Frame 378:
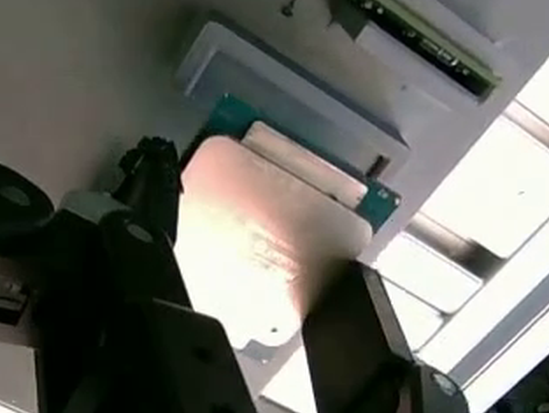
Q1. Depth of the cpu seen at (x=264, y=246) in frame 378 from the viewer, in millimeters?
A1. About 153 millimetres

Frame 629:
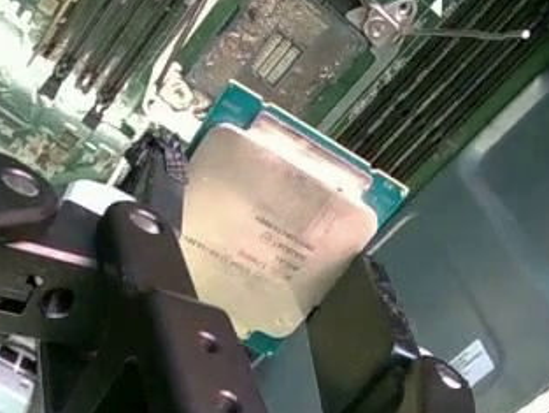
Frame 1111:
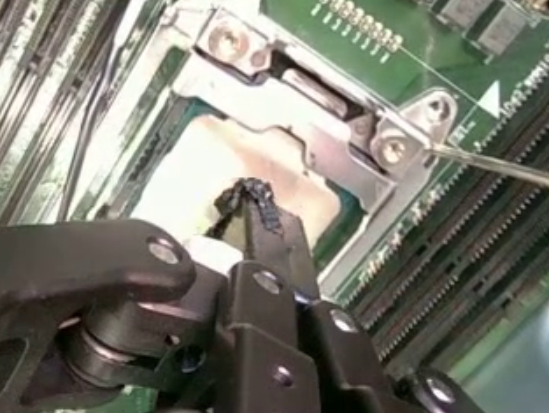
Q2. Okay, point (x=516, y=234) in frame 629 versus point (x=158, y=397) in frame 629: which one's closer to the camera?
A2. Point (x=158, y=397) in frame 629

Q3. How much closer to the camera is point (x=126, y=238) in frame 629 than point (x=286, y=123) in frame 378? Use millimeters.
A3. 60 millimetres

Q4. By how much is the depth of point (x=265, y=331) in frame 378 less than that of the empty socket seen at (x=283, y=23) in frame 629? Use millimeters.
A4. 127 millimetres

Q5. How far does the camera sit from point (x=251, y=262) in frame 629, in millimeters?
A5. About 154 millimetres

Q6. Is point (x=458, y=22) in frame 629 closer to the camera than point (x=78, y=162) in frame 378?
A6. No

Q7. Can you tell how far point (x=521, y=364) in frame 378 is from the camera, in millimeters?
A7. About 228 millimetres

